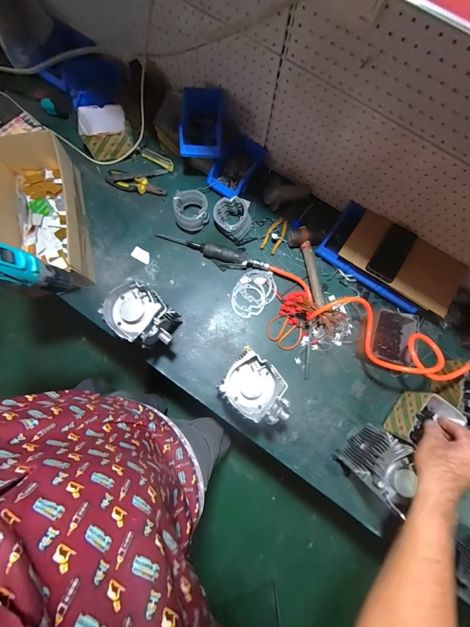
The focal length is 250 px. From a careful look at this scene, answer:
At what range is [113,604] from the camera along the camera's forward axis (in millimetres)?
163

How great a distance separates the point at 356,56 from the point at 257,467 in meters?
1.548

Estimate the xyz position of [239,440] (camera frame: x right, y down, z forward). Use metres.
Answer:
(0.023, 0.671, 1.342)

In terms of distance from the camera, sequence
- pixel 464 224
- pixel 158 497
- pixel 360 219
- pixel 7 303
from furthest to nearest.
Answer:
pixel 7 303 > pixel 360 219 > pixel 464 224 > pixel 158 497

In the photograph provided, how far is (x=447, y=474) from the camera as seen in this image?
355mm

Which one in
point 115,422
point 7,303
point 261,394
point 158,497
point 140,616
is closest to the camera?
point 140,616

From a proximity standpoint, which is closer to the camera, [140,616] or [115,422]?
[140,616]

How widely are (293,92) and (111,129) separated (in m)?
0.576

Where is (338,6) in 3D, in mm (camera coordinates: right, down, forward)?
(187, -557, 461)

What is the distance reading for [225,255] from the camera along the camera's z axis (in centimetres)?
76.5

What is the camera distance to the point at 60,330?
1.357m

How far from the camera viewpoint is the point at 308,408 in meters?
0.721

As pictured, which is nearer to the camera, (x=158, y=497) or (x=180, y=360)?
(x=158, y=497)

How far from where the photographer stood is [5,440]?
0.772ft

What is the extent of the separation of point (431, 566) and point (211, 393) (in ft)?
1.700

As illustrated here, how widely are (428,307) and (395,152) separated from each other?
405mm

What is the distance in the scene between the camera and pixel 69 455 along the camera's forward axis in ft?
0.801

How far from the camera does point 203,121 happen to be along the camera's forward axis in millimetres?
778

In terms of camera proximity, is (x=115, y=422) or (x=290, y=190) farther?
(x=290, y=190)

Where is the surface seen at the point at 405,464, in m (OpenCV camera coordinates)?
(0.348, 0.309, 0.520)

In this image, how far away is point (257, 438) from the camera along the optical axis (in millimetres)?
695

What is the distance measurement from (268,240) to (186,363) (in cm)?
45.8

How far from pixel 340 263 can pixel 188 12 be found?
73.4cm
